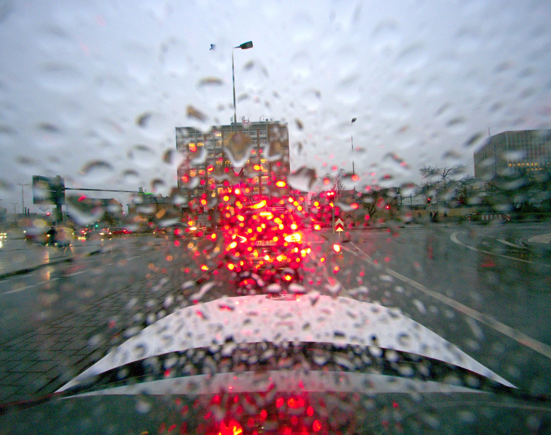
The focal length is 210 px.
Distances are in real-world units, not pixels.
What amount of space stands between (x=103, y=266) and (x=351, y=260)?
11573mm

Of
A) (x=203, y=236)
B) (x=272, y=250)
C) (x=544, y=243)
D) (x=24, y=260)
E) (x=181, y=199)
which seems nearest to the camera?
(x=272, y=250)

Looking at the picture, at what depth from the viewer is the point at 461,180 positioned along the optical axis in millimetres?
42766

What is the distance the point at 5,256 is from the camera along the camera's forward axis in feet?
41.8

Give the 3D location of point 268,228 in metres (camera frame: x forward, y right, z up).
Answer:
(4.89, -0.25, -0.30)

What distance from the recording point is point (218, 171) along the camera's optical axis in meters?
12.5

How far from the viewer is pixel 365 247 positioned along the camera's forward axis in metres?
11.9

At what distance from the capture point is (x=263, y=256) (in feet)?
15.6

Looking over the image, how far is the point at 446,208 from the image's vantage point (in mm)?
46391

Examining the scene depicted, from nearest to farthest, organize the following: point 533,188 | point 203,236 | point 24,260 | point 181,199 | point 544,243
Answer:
1. point 544,243
2. point 24,260
3. point 203,236
4. point 533,188
5. point 181,199

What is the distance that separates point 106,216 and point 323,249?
72.6 m

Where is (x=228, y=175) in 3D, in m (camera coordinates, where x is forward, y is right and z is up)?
(12.63, -3.14, 2.49)

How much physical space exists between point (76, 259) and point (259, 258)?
35.7ft

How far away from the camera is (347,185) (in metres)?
15.2

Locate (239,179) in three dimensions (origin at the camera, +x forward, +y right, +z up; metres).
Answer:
(12.74, -2.45, 2.25)

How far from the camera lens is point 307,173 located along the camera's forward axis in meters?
15.7

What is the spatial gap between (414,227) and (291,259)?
2072 centimetres

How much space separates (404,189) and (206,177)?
75.4m

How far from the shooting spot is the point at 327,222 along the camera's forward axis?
12594 mm

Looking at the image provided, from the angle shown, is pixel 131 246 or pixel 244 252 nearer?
pixel 244 252

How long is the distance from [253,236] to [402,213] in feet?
194

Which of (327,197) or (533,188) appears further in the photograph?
(533,188)
